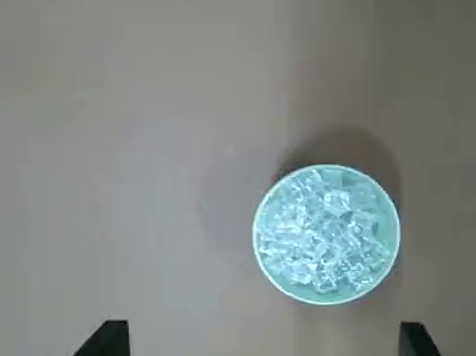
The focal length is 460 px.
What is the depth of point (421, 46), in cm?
44.0
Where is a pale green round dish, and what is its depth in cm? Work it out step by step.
Location: (385, 232)
Edges: (253, 234), (399, 234)
Span in the image = 399 - 253 = 146 px
Actual span ≈ 13.6 cm
Depth = focal length * actual span / span in the image = 460 * 13.6 / 146 = 42.8 cm
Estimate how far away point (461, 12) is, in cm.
43.4
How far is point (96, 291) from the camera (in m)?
0.483
